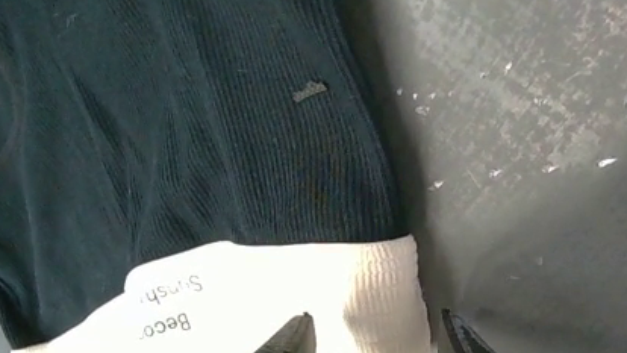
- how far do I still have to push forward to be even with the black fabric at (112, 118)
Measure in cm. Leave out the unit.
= 9.1
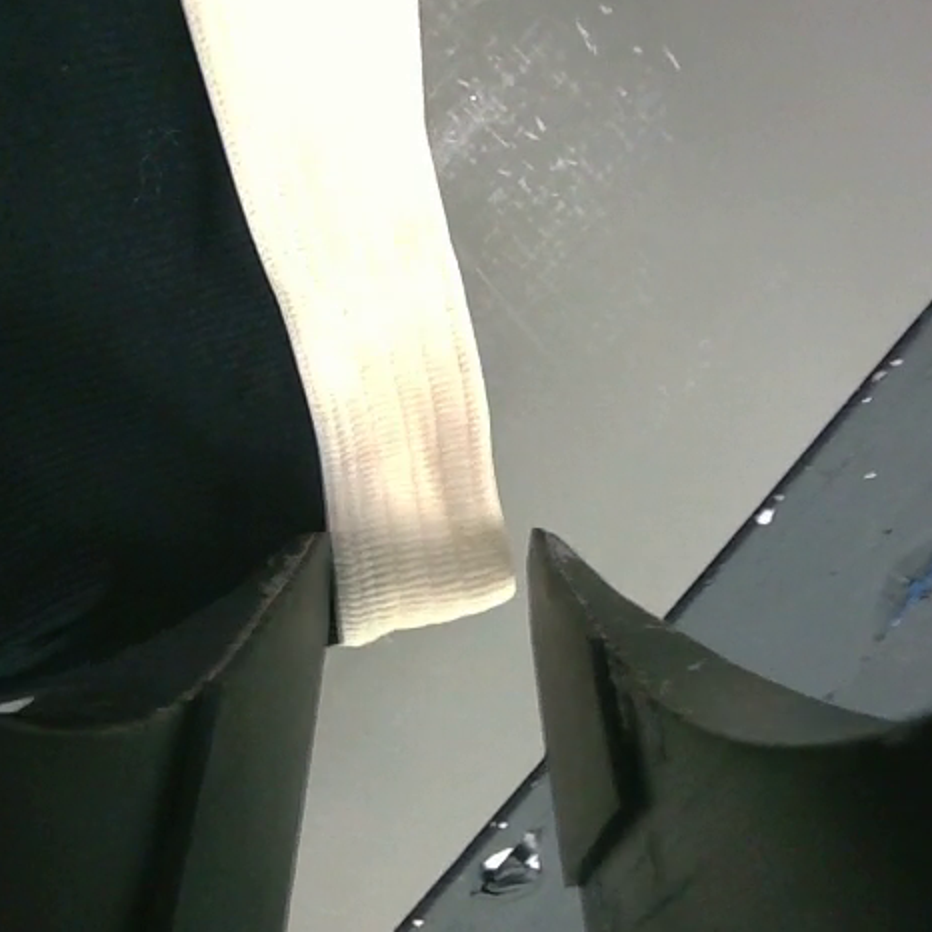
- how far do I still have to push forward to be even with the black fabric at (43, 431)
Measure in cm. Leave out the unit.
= 1.2
